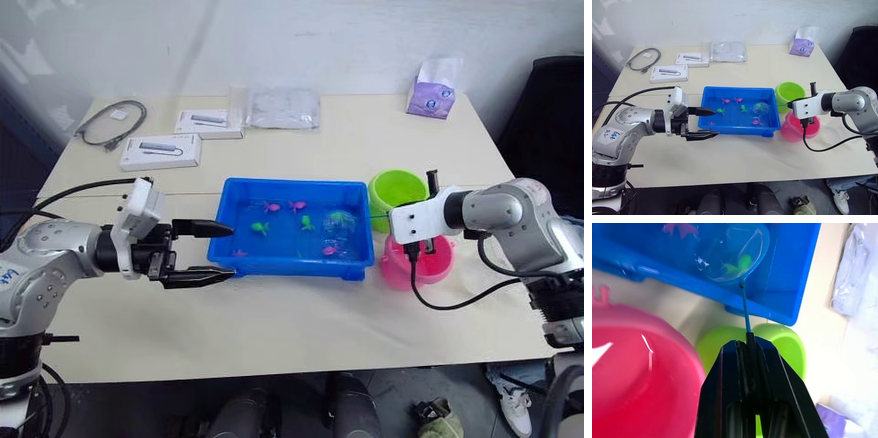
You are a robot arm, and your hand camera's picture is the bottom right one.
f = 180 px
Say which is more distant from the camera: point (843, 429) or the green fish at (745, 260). That's point (843, 429).
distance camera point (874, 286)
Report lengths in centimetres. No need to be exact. Somewhere near 51 centimetres.
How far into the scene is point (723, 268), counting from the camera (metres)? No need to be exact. Close to 0.18 metres.
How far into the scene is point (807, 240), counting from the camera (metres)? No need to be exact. The camera is 0.20 metres from point (807, 240).
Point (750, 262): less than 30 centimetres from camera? yes
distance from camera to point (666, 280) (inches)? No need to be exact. 4 inches.
